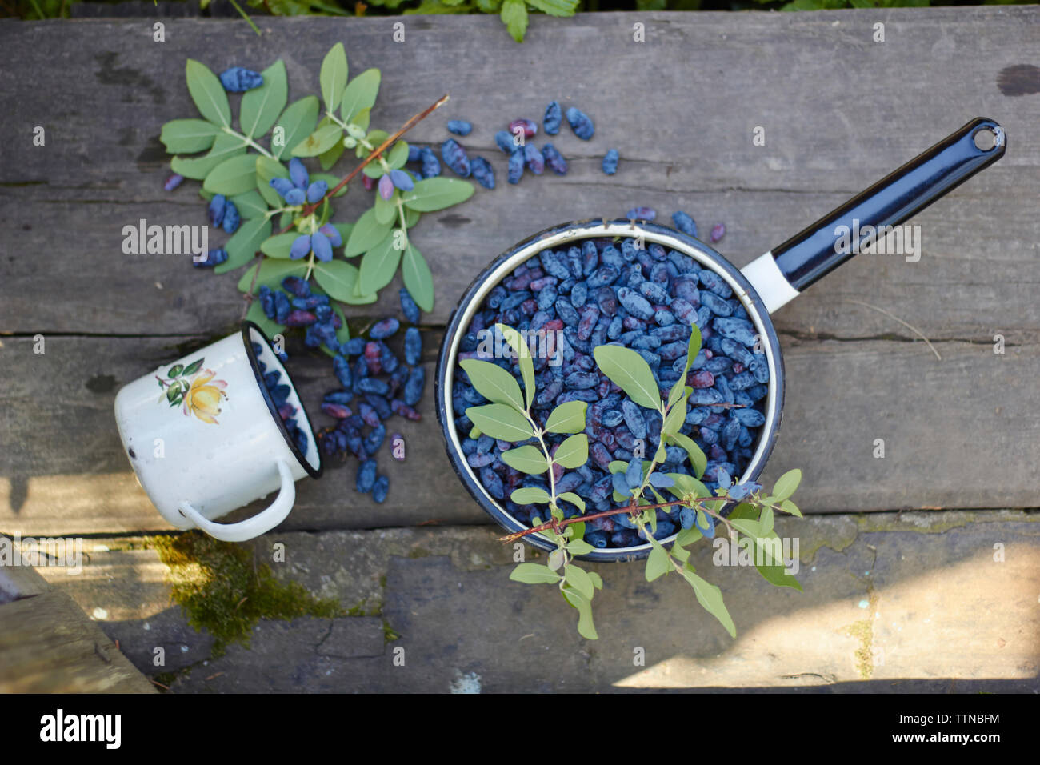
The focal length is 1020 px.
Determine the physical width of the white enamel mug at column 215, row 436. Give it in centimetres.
9.7cm.
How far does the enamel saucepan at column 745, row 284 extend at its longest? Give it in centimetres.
32.2cm.
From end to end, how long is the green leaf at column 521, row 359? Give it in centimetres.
3.8cm.
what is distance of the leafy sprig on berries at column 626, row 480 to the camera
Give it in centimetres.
50.1cm.
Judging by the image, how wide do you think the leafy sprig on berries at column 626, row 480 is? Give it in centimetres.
14.1cm.
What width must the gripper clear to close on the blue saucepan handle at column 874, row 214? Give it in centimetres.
2.2cm.
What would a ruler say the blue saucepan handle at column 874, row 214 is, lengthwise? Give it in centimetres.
14.8cm.
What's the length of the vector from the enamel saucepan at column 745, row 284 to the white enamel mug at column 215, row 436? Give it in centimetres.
29.3cm.
